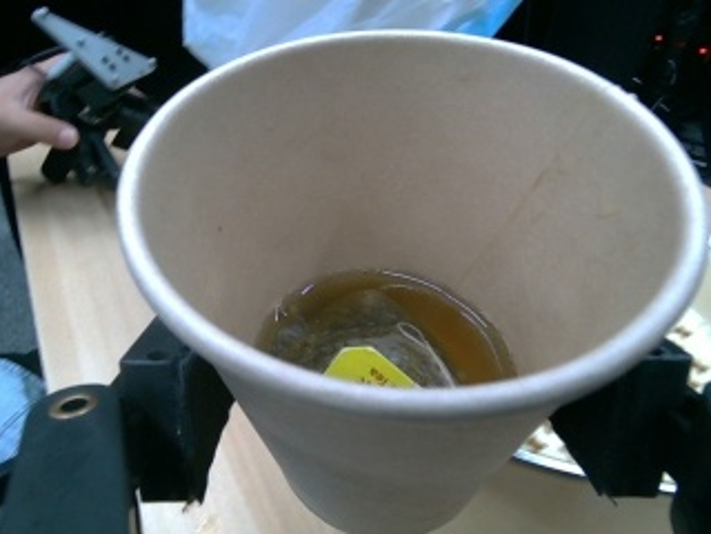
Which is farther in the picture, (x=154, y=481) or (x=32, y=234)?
(x=32, y=234)

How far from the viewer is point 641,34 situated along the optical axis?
1530 mm

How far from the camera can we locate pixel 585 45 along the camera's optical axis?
5.076 feet

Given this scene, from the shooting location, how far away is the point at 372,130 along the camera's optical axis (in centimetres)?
9.6

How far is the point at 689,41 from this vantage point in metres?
1.778

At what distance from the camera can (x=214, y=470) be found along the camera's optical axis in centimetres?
26.6

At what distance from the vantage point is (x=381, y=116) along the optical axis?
9.4 centimetres

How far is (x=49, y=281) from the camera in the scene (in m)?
0.374

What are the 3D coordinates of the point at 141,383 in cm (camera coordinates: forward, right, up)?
(6.8, -3.1, -1.7)

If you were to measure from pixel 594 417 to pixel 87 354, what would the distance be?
1.087ft

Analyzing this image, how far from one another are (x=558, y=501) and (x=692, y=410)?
0.222m

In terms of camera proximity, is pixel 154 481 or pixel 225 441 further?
pixel 225 441

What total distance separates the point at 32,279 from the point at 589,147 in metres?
0.422

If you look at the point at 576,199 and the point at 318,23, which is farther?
the point at 318,23

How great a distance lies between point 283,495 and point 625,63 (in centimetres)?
177.8

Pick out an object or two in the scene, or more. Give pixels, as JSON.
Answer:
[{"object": "yellow-tagged teabag", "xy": [372, 357]}]

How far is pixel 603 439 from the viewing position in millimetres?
76

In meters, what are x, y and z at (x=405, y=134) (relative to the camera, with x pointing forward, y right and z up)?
(0.096, 0.010, 0.026)
